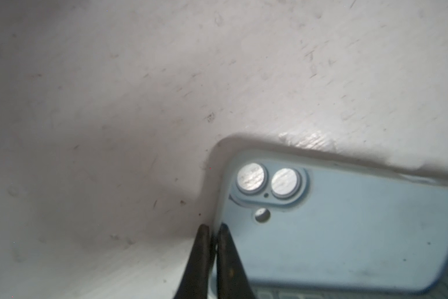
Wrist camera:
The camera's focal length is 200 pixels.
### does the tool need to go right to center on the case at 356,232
Yes

